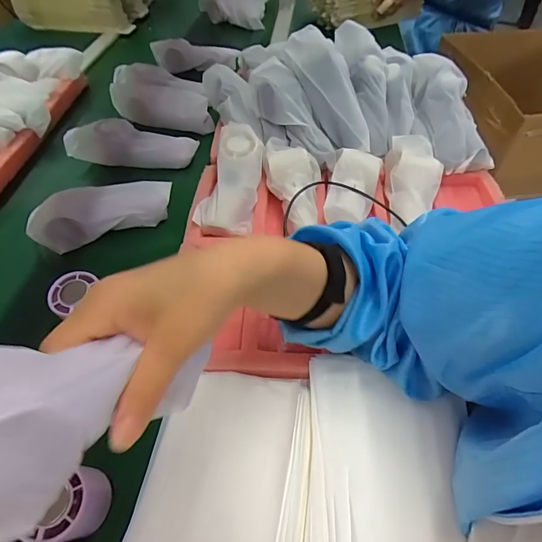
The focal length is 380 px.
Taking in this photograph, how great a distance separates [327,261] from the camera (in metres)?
0.31

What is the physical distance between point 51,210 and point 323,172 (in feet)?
1.20

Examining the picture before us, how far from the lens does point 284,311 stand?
298mm

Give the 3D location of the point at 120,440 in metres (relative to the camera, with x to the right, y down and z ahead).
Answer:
(-0.074, 0.084, 0.187)

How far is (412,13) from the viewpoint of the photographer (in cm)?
101.2

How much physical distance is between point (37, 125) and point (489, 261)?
694 millimetres

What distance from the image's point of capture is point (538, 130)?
0.85 m

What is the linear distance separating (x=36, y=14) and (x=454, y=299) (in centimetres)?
116.1

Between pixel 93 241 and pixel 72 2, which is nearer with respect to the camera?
pixel 93 241

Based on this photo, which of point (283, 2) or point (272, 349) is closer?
point (272, 349)

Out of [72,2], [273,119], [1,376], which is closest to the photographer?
[1,376]

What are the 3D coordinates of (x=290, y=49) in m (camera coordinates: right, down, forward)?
(0.029, -0.322, 0.551)

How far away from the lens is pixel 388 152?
0.56 meters

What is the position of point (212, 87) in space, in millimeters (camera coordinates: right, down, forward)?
(-100, -309, 640)

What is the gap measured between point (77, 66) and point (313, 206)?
1.884ft

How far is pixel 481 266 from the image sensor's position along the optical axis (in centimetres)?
23.3

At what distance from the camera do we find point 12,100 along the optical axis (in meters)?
0.60

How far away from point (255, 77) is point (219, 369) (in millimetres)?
419

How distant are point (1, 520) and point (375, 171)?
51.4cm

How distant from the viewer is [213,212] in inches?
19.38

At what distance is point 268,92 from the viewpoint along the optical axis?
1.784ft

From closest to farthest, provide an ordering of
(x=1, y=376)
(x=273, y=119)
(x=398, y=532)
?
1. (x=1, y=376)
2. (x=398, y=532)
3. (x=273, y=119)

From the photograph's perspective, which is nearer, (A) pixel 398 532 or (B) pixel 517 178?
(A) pixel 398 532
